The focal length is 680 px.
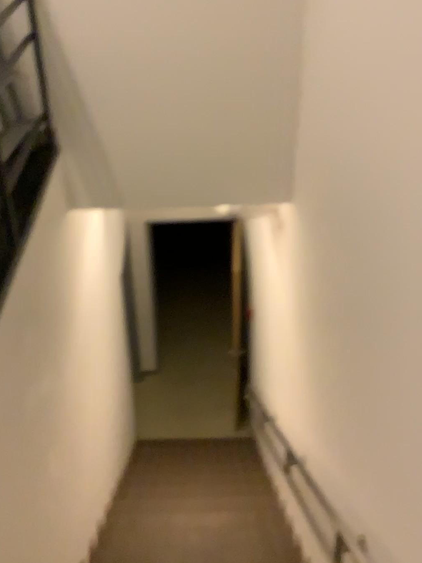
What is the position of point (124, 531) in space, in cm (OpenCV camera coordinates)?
(-52, 151, 409)

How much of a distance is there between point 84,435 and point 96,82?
1.98 metres

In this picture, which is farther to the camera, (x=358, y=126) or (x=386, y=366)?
(x=358, y=126)

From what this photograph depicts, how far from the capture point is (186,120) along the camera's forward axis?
3.32 metres

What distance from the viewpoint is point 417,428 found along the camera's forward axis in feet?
5.32

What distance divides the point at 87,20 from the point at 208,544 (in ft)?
9.43

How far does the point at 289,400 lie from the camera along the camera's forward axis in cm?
371

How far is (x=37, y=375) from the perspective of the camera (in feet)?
9.42

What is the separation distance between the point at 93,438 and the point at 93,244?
1.32 m

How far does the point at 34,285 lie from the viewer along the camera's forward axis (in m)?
2.87

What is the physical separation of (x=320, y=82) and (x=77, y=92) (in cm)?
127

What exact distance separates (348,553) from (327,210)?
1.21 m

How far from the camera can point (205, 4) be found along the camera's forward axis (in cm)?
302

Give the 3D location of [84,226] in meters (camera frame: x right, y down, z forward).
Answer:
(-0.81, -0.35, 4.25)

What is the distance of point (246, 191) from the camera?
139 inches

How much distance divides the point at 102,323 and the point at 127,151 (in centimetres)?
180

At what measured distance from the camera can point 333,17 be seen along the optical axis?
7.45ft

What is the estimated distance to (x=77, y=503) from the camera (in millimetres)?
3540

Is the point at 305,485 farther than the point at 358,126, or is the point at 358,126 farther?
the point at 305,485

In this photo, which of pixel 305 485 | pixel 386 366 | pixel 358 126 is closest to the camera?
pixel 386 366

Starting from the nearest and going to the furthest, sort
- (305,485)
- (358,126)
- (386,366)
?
(386,366) → (358,126) → (305,485)

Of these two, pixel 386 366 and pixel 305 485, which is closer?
pixel 386 366

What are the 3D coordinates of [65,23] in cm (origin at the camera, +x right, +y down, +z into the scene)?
(-67, -118, 303)
